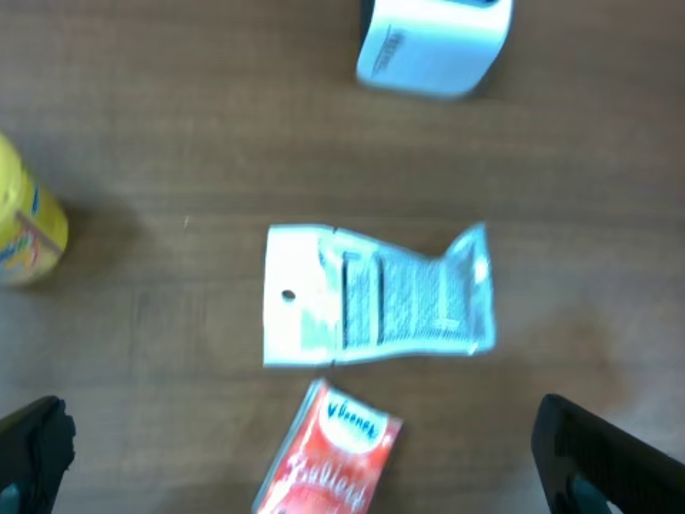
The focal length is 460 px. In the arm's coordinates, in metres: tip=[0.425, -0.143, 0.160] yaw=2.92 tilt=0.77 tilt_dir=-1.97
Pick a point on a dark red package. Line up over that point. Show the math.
Dark red package: at (336, 449)
Where the gripper would land: (246, 406)
Gap right in the image ~ 0.043 m
Gap up in the image ~ -0.020 m
Image right, in the arm's axes = (cos(yaw), sin(yaw)) = (cos(2.92), sin(2.92)) = (-0.976, 0.220)
Image up, in the arm's axes = (-sin(yaw), cos(yaw)) = (-0.220, -0.976)
Move = gap right * image right + gap up * image up = 0.043 * (-0.976, 0.220) + (-0.020) * (-0.220, -0.976) = (-0.038, 0.029) m
New position = tip + move = (0.425, -0.143) + (-0.038, 0.029) = (0.387, -0.114) m
Distance to move = sqrt((-0.038)**2 + 0.029**2) = 0.048 m
Lined up before the move (within 0.02 m)? 0.048 >= 0.02, so no
